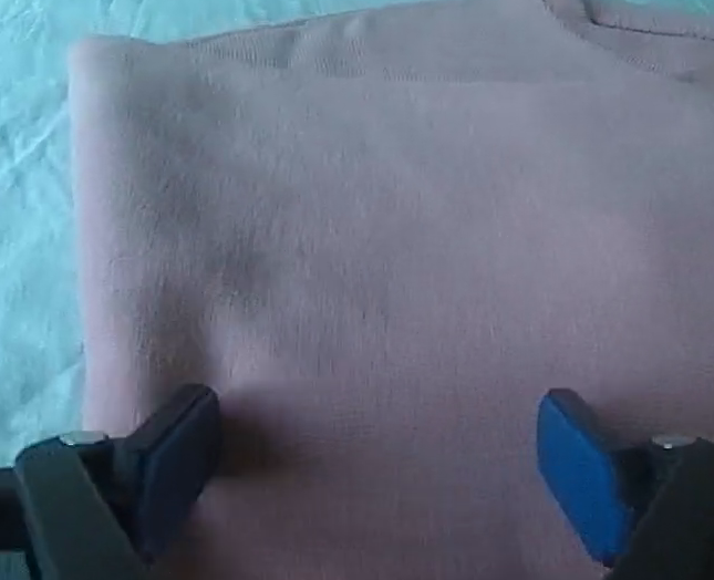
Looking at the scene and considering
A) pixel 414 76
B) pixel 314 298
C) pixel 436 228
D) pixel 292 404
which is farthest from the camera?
pixel 414 76

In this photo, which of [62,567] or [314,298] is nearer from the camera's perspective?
[62,567]

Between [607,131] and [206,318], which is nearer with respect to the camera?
[206,318]

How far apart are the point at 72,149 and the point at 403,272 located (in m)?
0.10

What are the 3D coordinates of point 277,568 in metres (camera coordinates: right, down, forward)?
(-0.014, 0.050, 0.142)

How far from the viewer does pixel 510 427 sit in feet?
0.56

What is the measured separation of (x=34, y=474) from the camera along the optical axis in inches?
3.59

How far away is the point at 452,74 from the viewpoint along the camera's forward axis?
0.27 m

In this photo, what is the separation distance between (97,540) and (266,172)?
6.13 inches

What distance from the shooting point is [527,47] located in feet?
0.95

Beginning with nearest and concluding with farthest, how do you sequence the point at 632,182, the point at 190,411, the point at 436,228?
1. the point at 190,411
2. the point at 436,228
3. the point at 632,182

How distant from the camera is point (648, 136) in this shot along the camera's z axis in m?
0.25

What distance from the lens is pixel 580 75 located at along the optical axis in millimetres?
280

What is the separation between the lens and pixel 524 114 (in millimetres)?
257

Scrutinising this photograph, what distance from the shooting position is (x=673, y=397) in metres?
0.18

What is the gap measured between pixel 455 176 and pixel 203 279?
0.08 meters

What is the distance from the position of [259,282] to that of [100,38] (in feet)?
0.39

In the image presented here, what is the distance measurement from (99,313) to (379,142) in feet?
0.33

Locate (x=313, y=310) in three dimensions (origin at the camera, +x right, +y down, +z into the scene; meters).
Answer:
(-0.010, 0.005, 0.188)

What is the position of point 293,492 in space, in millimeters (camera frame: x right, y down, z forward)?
(-12, 39, 154)

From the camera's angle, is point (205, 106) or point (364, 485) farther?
point (205, 106)

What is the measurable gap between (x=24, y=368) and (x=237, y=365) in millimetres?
47

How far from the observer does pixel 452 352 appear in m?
0.18
